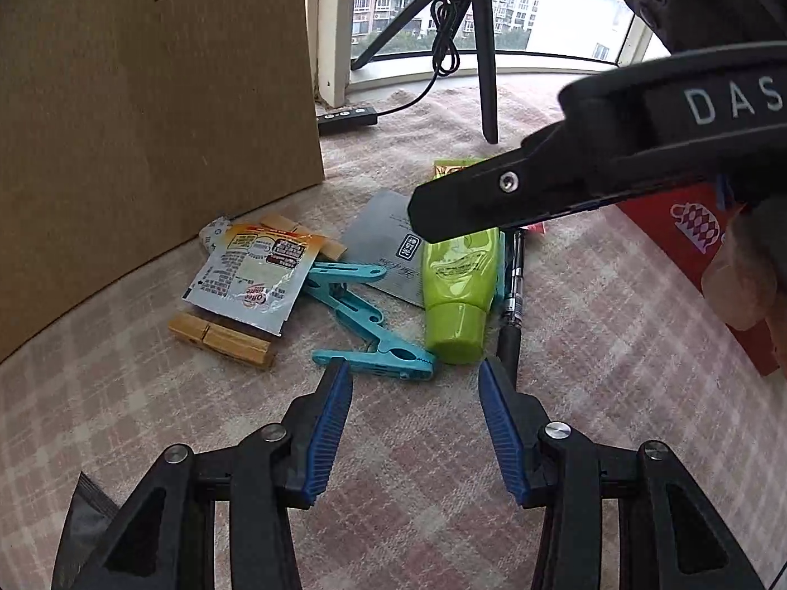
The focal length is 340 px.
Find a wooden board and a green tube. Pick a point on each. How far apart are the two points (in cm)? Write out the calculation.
Wooden board: pixel (177, 39), depth ≈ 11.3 cm
Green tube: pixel (460, 268), depth ≈ 16.8 cm
Offset across the image ≈ 18.8 cm
Depth offset = 16.8 - 11.3 = 5.5 cm
Straight-line distance = sqrt(offset across the image^2 + depth offset^2) = sqrt(18.8^2 + 5.5^2) = 19.6 cm
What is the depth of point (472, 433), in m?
0.14
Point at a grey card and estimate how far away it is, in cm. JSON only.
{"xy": [379, 236], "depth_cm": 20.2}
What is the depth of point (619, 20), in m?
0.58
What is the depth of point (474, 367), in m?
0.16
